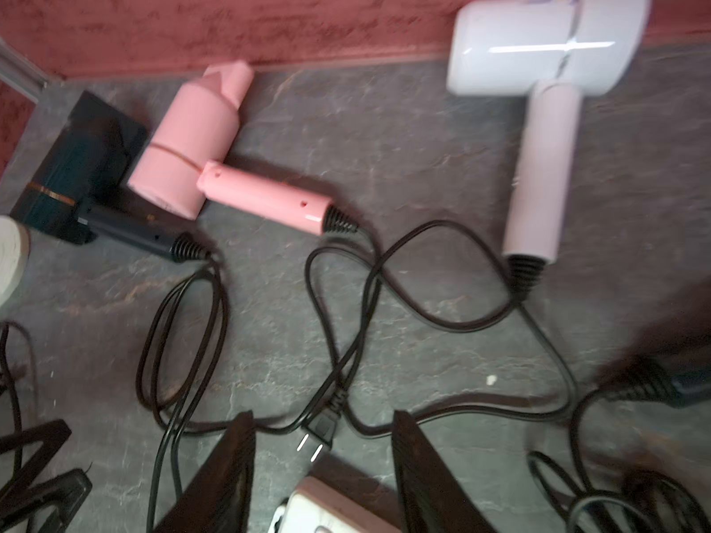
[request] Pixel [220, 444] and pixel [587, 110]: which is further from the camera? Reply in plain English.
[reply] Pixel [587, 110] is the farther one.
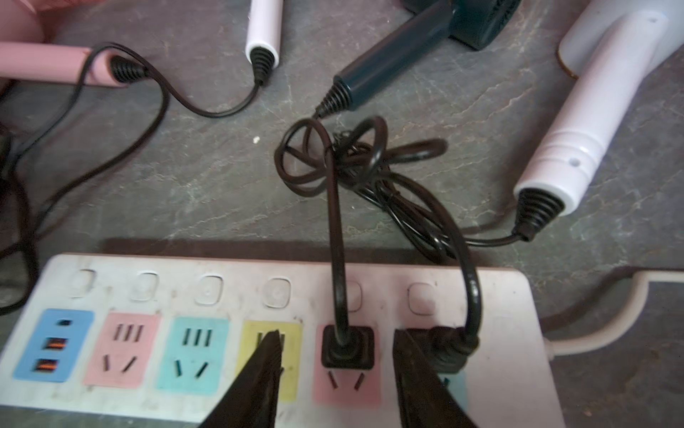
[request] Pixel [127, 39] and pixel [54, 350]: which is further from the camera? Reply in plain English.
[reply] Pixel [127, 39] is the farther one.
